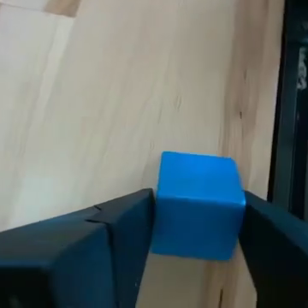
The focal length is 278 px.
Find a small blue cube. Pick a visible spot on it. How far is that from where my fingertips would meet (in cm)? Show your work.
Where the fingertips would meet: pixel (191, 205), depth ≈ 11.0 cm
Small blue cube: pixel (198, 203), depth ≈ 8.3 cm
Forward = object depth - fingertip depth = 8.3 - 11.0 = -2.7 cm
Right of the fingertips ≈ 0.0 cm
Down from the fingertips ≈ -0.5 cm
Total distance = √(forward² + right² + down²) = √((-2.7)² + 0.0² + (-0.5)²) = 2.7 cm
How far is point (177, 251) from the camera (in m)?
0.090
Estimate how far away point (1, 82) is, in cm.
10.2
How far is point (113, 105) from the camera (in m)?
0.103
